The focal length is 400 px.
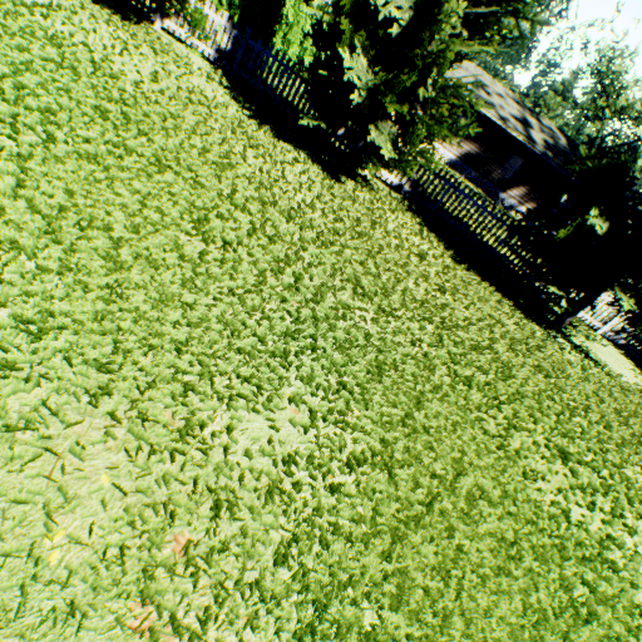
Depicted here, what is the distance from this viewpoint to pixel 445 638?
2.57 metres

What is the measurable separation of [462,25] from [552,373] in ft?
24.9

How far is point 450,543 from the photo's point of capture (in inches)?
127

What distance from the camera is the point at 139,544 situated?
2054 millimetres

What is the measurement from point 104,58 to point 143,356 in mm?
7138

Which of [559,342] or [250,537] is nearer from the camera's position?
[250,537]

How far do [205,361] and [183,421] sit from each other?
24.7 inches

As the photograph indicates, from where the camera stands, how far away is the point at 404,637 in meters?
2.41

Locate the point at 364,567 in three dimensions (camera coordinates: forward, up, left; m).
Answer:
(2.65, -1.69, -0.29)

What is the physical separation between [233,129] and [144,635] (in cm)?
883

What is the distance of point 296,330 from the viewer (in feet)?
14.1

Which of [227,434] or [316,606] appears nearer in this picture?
[316,606]

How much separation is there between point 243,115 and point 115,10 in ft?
15.6

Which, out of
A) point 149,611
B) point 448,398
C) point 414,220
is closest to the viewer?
point 149,611

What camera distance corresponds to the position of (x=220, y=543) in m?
2.25

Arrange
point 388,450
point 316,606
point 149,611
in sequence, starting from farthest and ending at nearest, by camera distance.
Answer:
point 388,450 → point 316,606 → point 149,611

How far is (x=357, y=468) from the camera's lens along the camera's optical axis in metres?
3.32

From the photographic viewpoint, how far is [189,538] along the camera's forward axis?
7.26ft

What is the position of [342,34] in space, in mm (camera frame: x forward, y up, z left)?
(8983, 6100, -457)

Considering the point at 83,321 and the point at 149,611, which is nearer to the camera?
the point at 149,611

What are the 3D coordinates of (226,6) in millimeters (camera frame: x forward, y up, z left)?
(11592, 8656, 2640)

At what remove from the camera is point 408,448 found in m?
3.80

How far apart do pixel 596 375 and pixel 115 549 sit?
11.2 m
